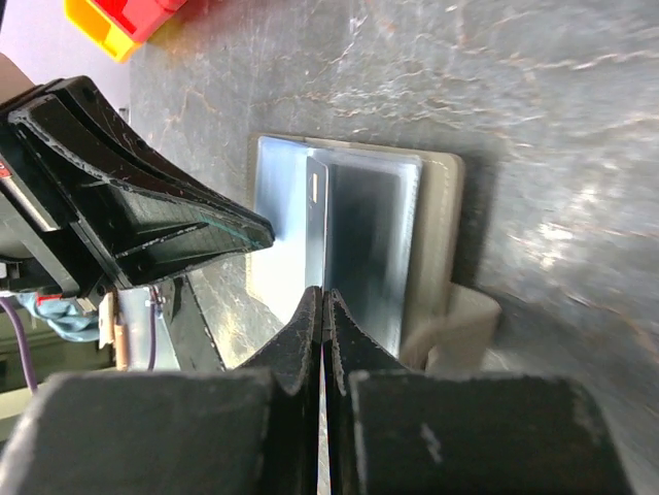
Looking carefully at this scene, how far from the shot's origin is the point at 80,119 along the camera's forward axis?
18.5 cm

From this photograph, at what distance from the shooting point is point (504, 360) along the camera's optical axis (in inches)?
4.88

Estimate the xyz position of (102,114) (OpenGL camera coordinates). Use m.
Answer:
(-0.109, 0.065, -0.194)

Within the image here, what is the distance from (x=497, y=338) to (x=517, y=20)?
92mm

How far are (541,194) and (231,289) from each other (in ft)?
0.813

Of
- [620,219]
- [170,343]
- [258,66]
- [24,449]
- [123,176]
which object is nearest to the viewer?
[24,449]

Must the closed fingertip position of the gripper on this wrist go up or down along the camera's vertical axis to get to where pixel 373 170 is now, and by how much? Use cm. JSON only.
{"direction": "up", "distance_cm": 4.6}

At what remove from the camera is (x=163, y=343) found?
1.750 feet

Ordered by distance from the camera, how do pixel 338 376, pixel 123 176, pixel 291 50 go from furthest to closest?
pixel 291 50 > pixel 123 176 > pixel 338 376

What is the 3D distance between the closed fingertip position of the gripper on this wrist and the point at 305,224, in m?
0.053

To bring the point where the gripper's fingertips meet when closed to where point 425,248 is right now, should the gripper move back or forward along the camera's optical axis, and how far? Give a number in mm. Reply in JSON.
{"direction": "back", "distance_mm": 19}

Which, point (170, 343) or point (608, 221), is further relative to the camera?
point (170, 343)

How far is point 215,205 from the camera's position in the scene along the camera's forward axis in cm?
20.8

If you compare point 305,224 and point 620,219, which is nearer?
point 620,219

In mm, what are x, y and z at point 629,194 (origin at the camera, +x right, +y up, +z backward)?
(70, 13, -93)

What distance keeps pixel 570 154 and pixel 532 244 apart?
0.026 meters

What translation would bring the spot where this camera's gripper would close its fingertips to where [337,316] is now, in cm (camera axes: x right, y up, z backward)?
(0.5, -0.1, 3.6)

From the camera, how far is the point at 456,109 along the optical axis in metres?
0.129

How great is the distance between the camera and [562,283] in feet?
0.352

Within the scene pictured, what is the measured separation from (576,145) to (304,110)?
13.4cm

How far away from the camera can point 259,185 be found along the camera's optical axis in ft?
0.776

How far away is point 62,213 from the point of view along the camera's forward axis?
0.589 ft

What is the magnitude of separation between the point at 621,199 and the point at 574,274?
22mm

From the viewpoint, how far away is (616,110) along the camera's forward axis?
0.093 m

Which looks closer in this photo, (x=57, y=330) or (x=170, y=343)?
(x=170, y=343)

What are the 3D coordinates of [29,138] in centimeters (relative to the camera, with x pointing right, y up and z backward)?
(-12.3, 4.5, -16.4)

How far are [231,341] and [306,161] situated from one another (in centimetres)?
19.7
